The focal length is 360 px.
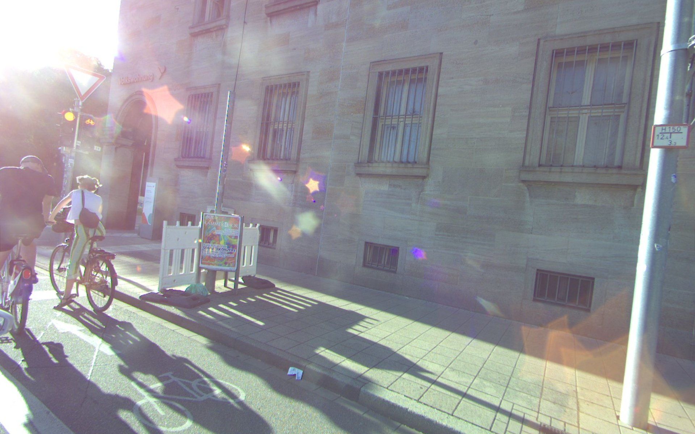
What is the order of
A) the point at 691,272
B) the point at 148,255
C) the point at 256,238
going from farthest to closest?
the point at 148,255 → the point at 256,238 → the point at 691,272

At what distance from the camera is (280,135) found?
9.65m

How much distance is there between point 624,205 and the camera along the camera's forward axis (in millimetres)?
5475

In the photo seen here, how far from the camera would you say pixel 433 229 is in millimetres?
7009

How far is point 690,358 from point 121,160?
658 inches

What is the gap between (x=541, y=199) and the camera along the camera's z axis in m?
6.05

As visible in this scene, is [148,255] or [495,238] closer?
[495,238]

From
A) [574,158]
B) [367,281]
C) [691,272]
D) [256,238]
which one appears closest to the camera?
[691,272]

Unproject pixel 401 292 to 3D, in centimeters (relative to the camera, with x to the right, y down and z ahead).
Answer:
(108, 129, 725)

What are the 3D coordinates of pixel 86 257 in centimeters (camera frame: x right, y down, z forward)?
(-354, 40, 481)

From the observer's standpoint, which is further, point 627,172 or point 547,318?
point 547,318

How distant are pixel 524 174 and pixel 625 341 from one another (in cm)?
288

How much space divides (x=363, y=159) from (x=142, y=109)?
10.5 metres

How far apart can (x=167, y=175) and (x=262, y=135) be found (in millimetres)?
4326

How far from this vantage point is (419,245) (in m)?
7.13

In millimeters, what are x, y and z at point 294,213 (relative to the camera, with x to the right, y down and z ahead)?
(-1347, -302, 8825)

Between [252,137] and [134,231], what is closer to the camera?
[252,137]

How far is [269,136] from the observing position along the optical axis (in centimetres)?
967

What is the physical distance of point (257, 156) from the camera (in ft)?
31.1

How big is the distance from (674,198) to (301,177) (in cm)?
701

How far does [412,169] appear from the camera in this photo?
7195 millimetres

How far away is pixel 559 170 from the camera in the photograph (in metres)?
5.86

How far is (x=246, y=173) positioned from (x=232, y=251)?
446 cm
